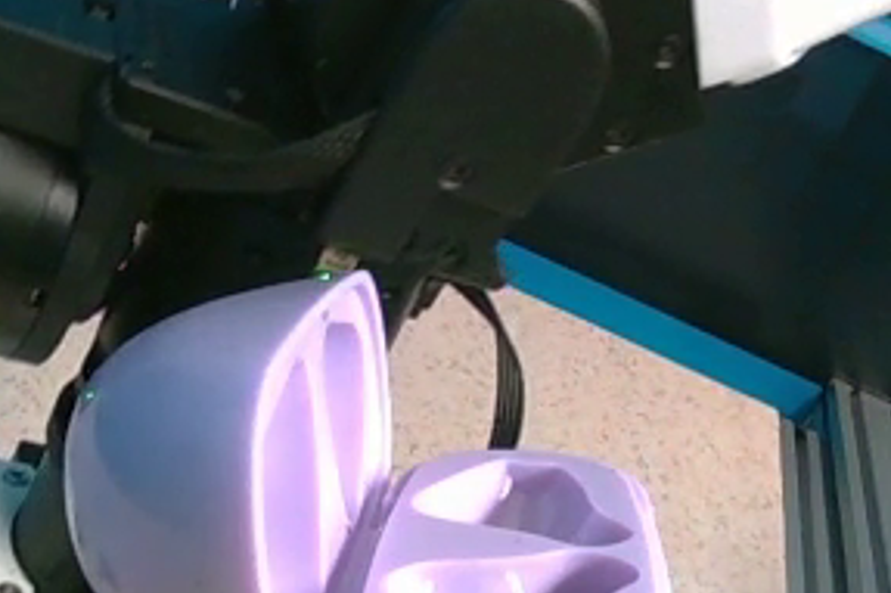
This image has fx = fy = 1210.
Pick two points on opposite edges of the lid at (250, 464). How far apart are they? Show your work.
Real size ≈ 2.0 cm
Edge pixels: (79, 406), (370, 505)
Size in the image = √((370 − 79)² + (505 − 406)²) = 307 px
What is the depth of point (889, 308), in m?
0.746
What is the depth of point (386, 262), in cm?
21.6
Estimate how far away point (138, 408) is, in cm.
7.2
